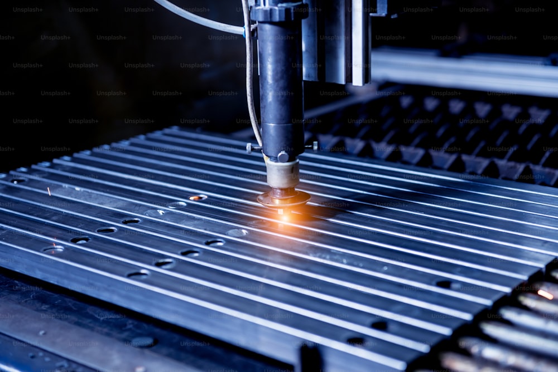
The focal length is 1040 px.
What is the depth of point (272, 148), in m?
0.853
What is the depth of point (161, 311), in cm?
76.8
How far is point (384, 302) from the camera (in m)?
0.746
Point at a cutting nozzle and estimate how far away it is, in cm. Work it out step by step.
Pixel: (283, 198)
Edges: (258, 199), (309, 197)
Size in pixels = √((309 − 258)² + (199 − 197)²) = 51 px
Physical size ≈ 4.5 cm
Depth = focal length × physical size ÷ size in pixels = 1040 × 4.5 ÷ 51 = 91.8 cm
